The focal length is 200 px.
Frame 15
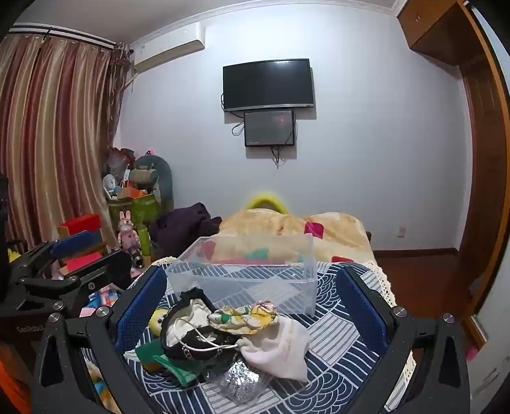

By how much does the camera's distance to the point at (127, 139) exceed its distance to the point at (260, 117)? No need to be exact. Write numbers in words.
Thirty-nine centimetres
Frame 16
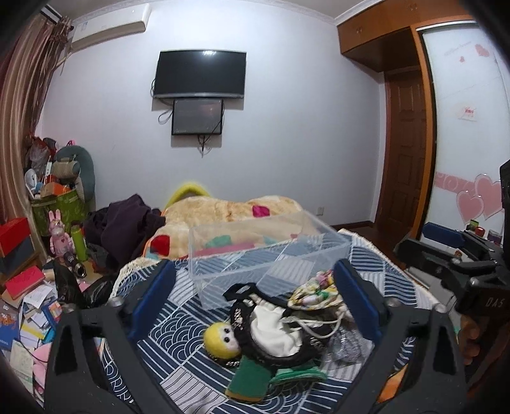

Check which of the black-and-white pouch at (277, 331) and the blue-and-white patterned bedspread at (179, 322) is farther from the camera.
The blue-and-white patterned bedspread
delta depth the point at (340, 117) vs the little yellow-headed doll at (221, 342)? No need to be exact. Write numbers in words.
One hundred fifty-seven centimetres
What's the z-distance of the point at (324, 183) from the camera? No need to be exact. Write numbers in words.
One hundred ninety-one centimetres
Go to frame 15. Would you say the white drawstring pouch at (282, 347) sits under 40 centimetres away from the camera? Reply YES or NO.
YES
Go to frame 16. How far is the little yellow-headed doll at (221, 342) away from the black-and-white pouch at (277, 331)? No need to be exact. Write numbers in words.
Seven centimetres
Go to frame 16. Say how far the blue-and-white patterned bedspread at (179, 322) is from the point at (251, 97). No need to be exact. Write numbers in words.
One hundred sixty-five centimetres
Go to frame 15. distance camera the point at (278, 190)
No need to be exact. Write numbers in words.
One hundred sixty-seven centimetres
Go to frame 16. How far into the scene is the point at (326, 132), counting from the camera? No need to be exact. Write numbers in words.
One hundred seventy-five centimetres
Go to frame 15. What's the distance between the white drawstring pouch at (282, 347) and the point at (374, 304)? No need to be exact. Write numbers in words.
Fifteen centimetres
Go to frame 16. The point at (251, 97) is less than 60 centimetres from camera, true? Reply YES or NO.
NO
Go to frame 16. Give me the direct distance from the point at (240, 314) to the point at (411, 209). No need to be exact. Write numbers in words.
Two hundred nineteen centimetres
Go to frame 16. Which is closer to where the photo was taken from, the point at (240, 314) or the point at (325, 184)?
The point at (240, 314)
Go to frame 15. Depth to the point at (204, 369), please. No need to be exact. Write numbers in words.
Eighteen centimetres
